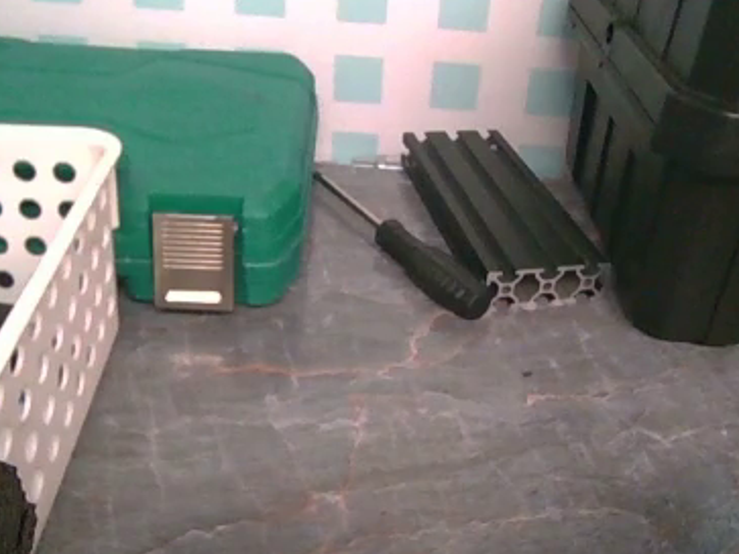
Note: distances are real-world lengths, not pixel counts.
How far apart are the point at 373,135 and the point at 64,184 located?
24.3cm

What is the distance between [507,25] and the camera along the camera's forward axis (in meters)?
0.47

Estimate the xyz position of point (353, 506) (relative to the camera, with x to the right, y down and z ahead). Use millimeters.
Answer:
(-5, 75, 265)

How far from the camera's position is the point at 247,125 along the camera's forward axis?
1.278 feet

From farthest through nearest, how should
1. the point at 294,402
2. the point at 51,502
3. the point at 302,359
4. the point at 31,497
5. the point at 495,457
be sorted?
the point at 302,359 → the point at 294,402 → the point at 495,457 → the point at 51,502 → the point at 31,497

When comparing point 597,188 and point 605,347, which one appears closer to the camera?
point 605,347

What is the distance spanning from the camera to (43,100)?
0.40 meters

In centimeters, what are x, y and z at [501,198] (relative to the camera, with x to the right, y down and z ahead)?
(7.0, -4.1, 41.6)

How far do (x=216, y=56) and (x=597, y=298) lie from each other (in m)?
0.26

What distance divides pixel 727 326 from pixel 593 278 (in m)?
0.06

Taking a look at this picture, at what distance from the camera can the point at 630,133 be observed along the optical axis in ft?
1.11

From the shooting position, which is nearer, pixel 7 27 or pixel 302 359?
pixel 302 359

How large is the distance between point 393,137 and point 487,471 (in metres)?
0.29

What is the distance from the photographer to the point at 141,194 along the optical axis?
331 mm

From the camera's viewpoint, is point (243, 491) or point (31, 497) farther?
point (243, 491)

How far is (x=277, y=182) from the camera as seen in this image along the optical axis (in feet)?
1.15

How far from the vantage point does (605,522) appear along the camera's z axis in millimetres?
262

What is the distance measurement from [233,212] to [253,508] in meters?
0.12

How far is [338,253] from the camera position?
40.0cm

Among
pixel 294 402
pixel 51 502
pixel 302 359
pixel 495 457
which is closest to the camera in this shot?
pixel 51 502

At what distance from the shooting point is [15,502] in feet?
0.32

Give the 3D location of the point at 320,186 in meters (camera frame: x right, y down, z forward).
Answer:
(-0.028, -0.052, 0.459)

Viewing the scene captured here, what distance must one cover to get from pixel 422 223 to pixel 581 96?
117 mm
